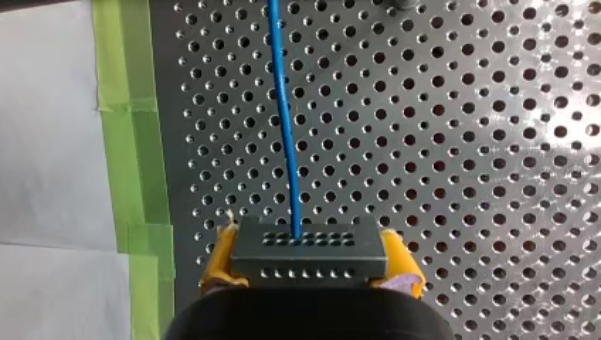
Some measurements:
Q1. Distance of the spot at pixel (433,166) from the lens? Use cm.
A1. ~31.2 centimeters

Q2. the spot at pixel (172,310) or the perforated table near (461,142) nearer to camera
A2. the perforated table near (461,142)

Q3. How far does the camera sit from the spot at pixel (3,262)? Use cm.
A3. ~39.4 centimeters

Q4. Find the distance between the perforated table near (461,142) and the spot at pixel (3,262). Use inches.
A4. ~16.2 inches

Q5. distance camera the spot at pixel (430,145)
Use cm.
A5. ~31.0 centimeters

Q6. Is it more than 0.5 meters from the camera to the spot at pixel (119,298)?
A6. nope

